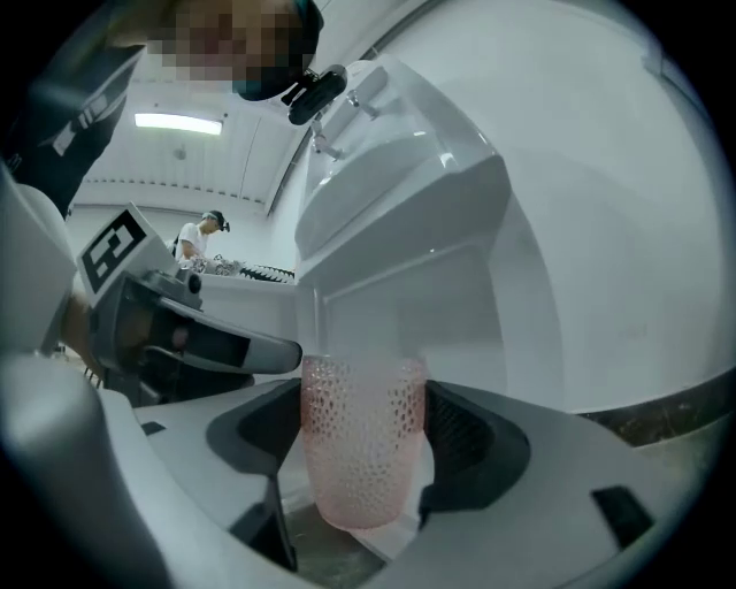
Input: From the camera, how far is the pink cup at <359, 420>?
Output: I'd estimate 0.072 metres.
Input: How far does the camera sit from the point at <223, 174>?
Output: I'd estimate 1.993 metres.
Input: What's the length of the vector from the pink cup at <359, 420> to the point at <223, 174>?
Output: Close to 3.629 metres.
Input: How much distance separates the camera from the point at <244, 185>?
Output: It's roughly 2.346 metres from the lens.
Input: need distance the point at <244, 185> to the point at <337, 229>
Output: About 3.528 metres apart.
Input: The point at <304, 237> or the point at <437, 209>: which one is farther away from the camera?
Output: The point at <304, 237> is further away.
